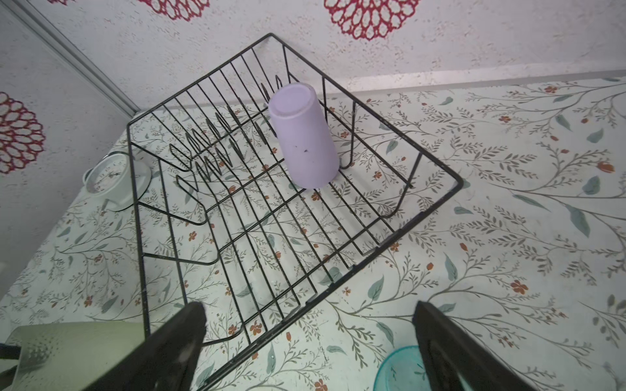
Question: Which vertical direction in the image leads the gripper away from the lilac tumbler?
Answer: down

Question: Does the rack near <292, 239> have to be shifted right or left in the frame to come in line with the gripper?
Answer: right

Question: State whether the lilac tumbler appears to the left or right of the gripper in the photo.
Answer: left

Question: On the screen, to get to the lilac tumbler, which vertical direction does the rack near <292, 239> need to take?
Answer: up

